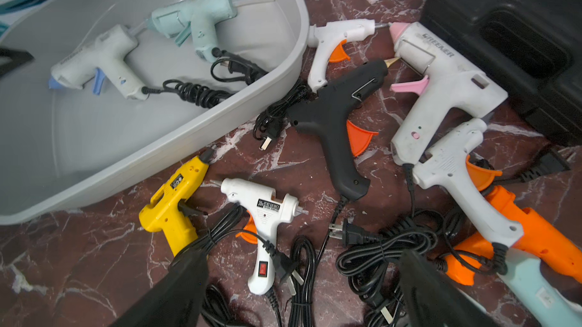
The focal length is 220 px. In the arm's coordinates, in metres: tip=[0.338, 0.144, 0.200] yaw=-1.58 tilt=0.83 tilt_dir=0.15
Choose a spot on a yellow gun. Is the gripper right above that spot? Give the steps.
Yellow gun: at (160, 216)
Where the gripper would land: (325, 240)
Error right in the image: about -0.217 m
Error up in the image: about 0.022 m
Image right, in the arm's axes = (cos(yaw), sin(yaw)) = (cos(-1.58), sin(-1.58)) = (-0.009, -1.000)
Image up, in the arm's axes = (-sin(yaw), cos(yaw)) = (1.000, -0.009)
Move = error right * image right + error up * image up = -0.217 * (-0.009, -1.000) + 0.022 * (1.000, -0.009) = (0.024, 0.217) m
Target = tip + move = (0.338, 0.144) + (0.024, 0.217) = (0.362, 0.361) m
Distance to move = sqrt(0.024^2 + 0.217^2) = 0.218 m
Lined up (within 0.02 m)? 0.218 >= 0.02, so no
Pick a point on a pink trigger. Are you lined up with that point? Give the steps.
Pink trigger: at (414, 87)
Where the gripper would land: (325, 240)
Error right in the image: about 0.119 m
Error up in the image: about 0.172 m
Image right, in the arm's axes = (cos(yaw), sin(yaw)) = (cos(-1.58), sin(-1.58)) = (-0.009, -1.000)
Image up, in the arm's axes = (-sin(yaw), cos(yaw)) = (1.000, -0.009)
Move = error right * image right + error up * image up = 0.119 * (-0.009, -1.000) + 0.172 * (1.000, -0.009) = (0.171, -0.121) m
Target = tip + move = (0.338, 0.144) + (0.171, -0.121) = (0.509, 0.023) m
Distance to move = sqrt(0.171^2 + (-0.121)^2) = 0.209 m
Lined up (within 0.02 m)? 0.209 >= 0.02, so no
